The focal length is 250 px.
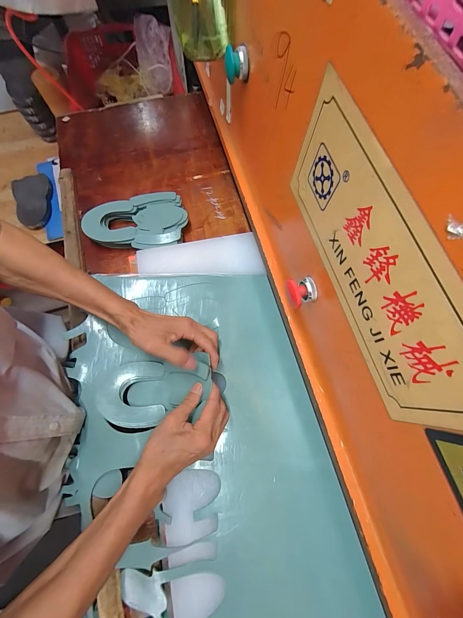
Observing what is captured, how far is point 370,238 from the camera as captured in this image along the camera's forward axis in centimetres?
19.6

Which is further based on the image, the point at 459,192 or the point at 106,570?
the point at 106,570

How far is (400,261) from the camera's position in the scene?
0.173m

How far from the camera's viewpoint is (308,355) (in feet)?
1.243

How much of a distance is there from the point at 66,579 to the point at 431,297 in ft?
1.368

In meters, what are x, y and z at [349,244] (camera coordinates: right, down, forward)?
(0.104, -0.057, 0.223)

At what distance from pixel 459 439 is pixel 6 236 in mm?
500

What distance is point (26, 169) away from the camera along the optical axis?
86.0 cm

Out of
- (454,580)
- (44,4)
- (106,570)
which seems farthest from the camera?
(44,4)

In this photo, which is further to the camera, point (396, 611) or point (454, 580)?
point (396, 611)

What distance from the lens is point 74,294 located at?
14.12 inches

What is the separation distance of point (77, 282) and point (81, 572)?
0.328 m

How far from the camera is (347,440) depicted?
1.099 ft

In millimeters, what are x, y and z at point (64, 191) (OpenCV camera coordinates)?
(-372, -263, 565)

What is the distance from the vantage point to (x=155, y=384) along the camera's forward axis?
16.71 inches

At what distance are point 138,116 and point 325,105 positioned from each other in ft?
2.270

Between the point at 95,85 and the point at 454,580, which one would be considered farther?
the point at 95,85

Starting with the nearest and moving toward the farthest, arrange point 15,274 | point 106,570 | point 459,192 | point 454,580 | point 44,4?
point 459,192 → point 454,580 → point 106,570 → point 15,274 → point 44,4

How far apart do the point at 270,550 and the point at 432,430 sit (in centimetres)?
32.9

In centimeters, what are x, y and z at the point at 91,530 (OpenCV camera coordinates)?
(-15.8, 25.0, 28.6)

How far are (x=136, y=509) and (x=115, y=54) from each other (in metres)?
1.393

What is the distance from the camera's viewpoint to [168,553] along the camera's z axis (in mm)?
350

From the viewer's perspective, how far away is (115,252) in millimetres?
547
